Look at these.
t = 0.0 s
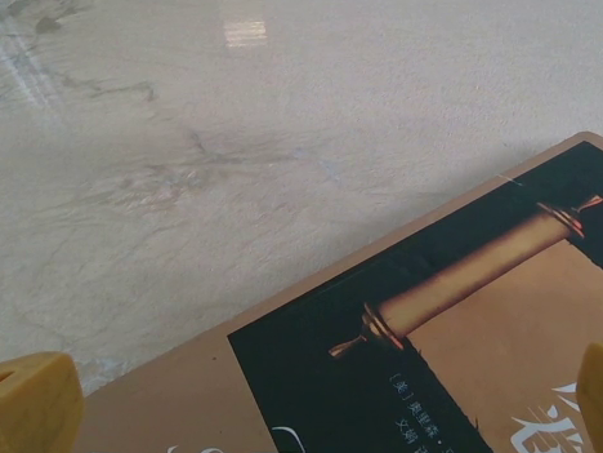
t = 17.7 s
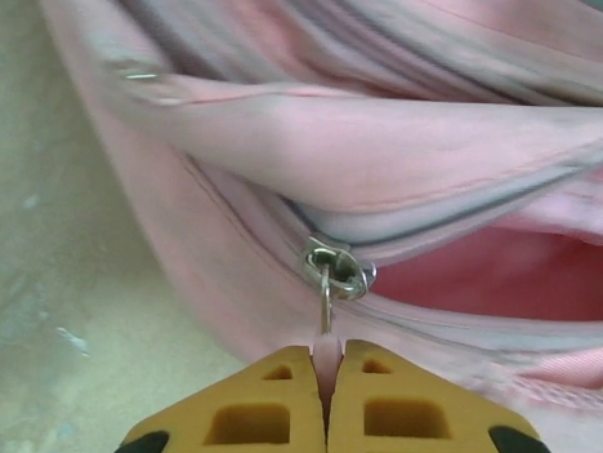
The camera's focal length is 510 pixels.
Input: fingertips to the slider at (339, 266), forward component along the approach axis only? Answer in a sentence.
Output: Only counting the approach direction, the slider at (339, 266) is forward of the fingertip plane by 0.008m.
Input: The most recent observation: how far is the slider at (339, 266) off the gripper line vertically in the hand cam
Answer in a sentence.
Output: The gripper's vertical error to the slider at (339, 266), expressed in its own frame, is 0.019m up.
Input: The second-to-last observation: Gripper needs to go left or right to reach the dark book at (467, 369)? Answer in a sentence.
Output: The lateral correction needed for the dark book at (467, 369) is to the right.
